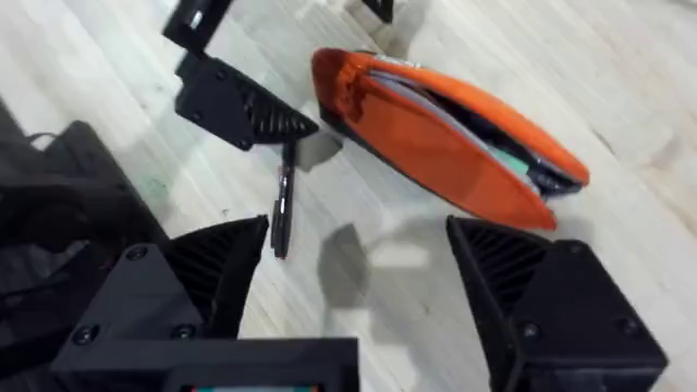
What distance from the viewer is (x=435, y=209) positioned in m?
0.366

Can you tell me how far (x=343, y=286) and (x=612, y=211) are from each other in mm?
244

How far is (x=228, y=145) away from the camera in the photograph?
16.07 inches

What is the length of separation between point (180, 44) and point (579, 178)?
27.1 cm

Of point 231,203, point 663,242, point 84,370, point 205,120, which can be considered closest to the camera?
point 84,370

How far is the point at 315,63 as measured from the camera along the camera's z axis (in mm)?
325

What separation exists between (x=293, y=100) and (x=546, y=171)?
9.41 inches

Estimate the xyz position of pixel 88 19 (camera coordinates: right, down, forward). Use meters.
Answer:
(-0.296, -0.192, 0.446)

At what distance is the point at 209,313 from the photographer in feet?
0.393

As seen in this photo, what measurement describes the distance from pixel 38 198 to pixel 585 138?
441mm

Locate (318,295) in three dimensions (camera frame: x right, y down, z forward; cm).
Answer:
(-3.3, 10.2, 38.3)

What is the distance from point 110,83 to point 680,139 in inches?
21.82

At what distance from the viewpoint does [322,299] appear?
15.03 inches

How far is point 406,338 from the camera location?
1.198 ft

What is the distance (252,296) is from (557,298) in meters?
0.330

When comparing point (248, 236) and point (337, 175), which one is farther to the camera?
point (337, 175)

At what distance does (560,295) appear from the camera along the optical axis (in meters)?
0.117

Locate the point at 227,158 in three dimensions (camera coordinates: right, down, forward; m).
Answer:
(-0.129, -0.032, 0.407)

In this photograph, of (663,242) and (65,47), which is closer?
(663,242)

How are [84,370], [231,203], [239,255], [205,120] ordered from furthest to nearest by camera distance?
1. [231,203]
2. [205,120]
3. [239,255]
4. [84,370]

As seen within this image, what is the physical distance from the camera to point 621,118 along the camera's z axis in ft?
1.118

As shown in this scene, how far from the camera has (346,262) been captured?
37.9 centimetres

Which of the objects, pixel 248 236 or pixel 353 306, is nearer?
pixel 248 236
